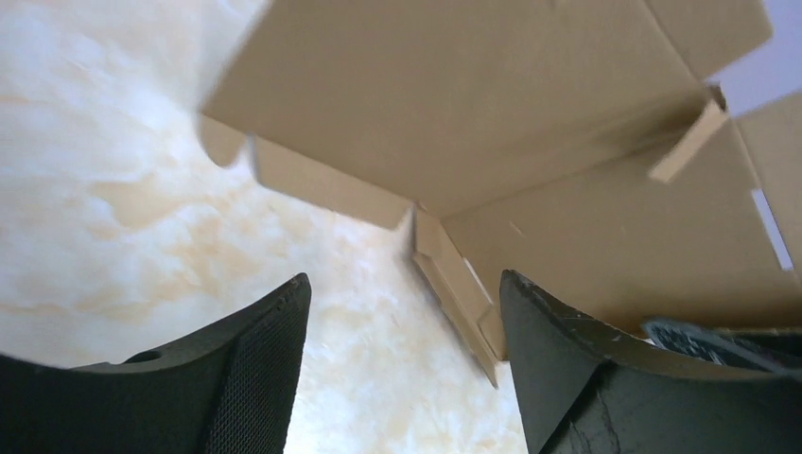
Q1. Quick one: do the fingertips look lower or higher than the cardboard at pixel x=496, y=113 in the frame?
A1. lower

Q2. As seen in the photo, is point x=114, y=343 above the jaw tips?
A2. no

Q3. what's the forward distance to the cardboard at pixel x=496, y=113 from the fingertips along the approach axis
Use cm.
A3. approximately 9.9cm

